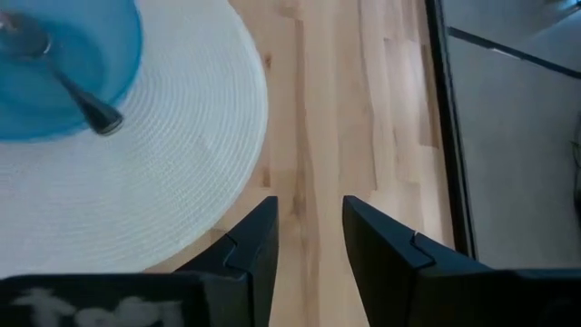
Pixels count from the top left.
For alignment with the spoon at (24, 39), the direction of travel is left.
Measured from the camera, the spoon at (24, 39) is 25.2 centimetres away.
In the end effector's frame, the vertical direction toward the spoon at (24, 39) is up.
